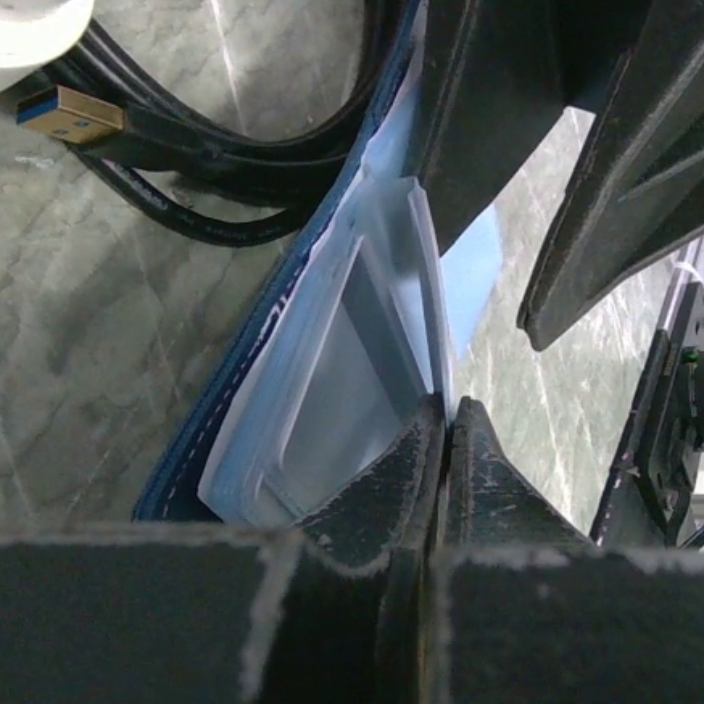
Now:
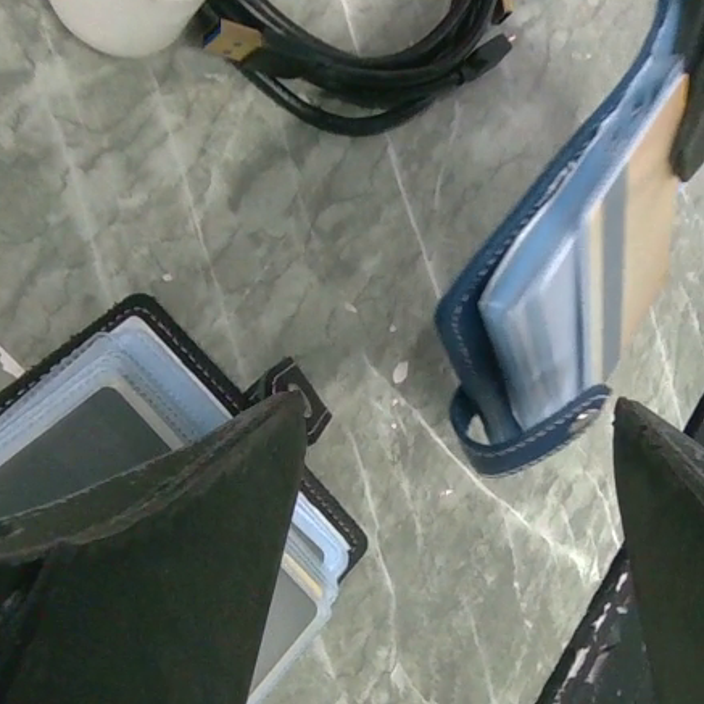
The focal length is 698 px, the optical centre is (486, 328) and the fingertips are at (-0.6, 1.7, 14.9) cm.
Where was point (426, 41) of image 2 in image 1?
[332, 119]
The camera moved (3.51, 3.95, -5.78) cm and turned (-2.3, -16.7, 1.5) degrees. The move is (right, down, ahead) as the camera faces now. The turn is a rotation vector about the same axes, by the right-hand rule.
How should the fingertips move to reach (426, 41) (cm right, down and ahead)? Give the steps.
In image 1: (332, 119)
Lens distortion: small
Without the rotation = (332, 119) rotated by (2.3, 16.7, -1.5) degrees = (532, 94)
Shift in x = 532 - 426 = 106 px
Pixels from centre = 532 - 486 = 46 px
Depth = (focal length · move right - pixels from centre · move ahead) / shift = (698 · 3.51 - 46 · (-5.78)) / 106 = (2449.98 - (-265.88)) / 106 = 2715.86 / 106 = 25.6 cm
Right of the camera = (x - centre x) · depth / focal length = (426 - 486) · 25.6 / 698 = -2.2 cm
Down from the camera = (y - centre y) · depth / focal length = (41 - 328) · 25.6 / 698 = -10.5 cm
Offset = (right, down, depth) - fingertips = (-2.2, -10.5, 25.6) - (-0.6, 1.7, 14.9) = (-1.6, -12.2, 10.7) cm
Between the fingers? no
